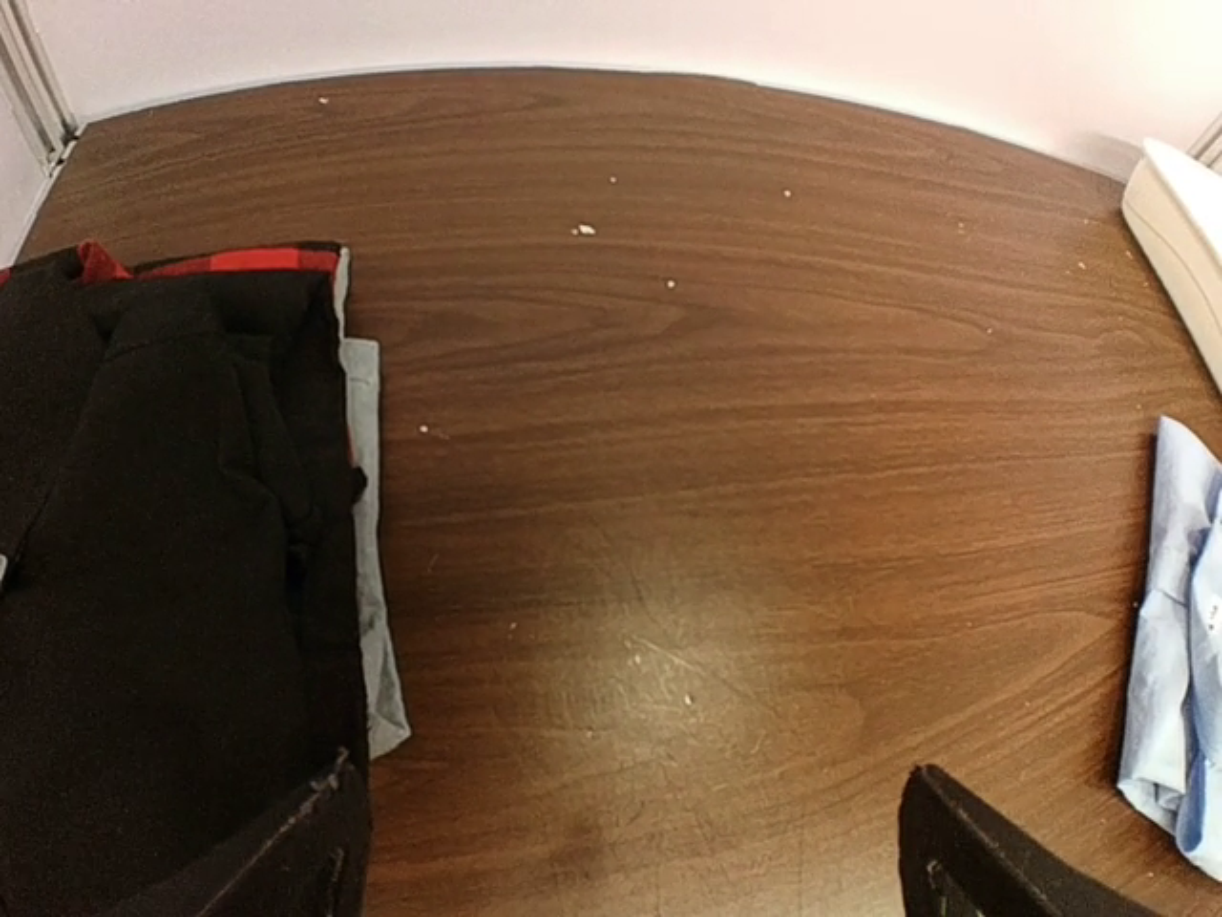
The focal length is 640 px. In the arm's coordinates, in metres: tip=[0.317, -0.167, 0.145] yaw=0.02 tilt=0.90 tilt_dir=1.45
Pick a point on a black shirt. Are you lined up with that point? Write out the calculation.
Black shirt: pixel (170, 575)
Spot straight below the gripper: (566, 792)
Offset right in the image ~ -0.118 m
Offset up in the image ~ 0.046 m
Image right, in the arm's axes = (cos(yaw), sin(yaw)) = (cos(0.02), sin(0.02)) = (1.000, 0.020)
Image up, in the arm's axes = (-sin(yaw), cos(yaw)) = (-0.020, 1.000)
Move = offset right * image right + offset up * image up = -0.118 * (1.000, 0.020) + 0.046 * (-0.020, 1.000) = (-0.119, 0.044) m
New position = tip + move = (0.317, -0.167) + (-0.119, 0.044) = (0.198, -0.123) m
Distance to move = sqrt((-0.119)**2 + 0.044**2) = 0.127 m
Lined up (within 0.02 m)? 0.127 >= 0.02, so no
